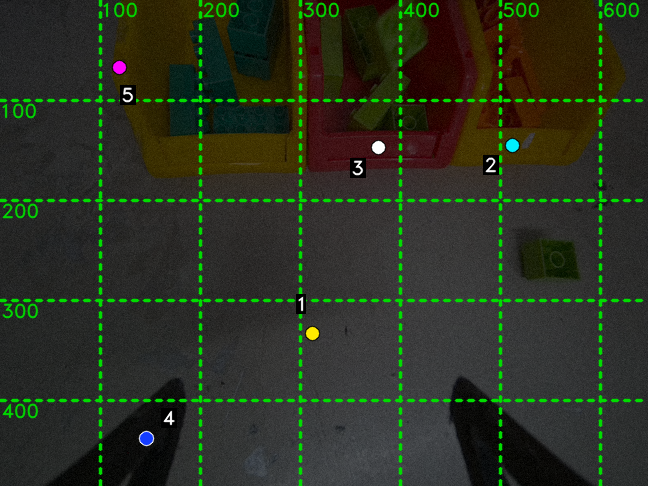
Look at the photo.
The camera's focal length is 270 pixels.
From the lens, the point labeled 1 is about 21.8 cm away.
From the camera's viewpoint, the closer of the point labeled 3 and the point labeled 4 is the point labeled 4.
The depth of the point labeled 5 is 16.2 cm.
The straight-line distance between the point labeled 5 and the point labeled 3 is 17.9 cm.
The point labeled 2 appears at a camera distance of 23.0 cm.
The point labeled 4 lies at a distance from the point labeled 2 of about 28.7 cm.
